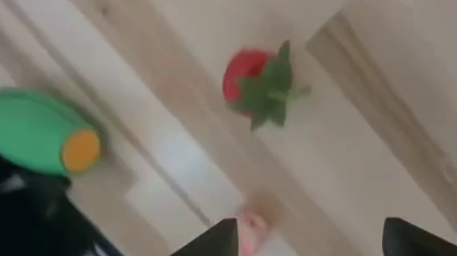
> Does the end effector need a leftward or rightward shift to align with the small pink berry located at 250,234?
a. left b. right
a. left
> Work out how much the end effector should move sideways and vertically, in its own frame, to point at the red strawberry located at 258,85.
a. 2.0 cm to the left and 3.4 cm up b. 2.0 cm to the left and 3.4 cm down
a. 2.0 cm to the left and 3.4 cm up
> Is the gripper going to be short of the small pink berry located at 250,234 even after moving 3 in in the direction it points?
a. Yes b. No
a. Yes
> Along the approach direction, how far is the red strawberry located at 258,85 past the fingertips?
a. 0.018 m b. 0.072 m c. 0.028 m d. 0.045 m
b. 0.072 m
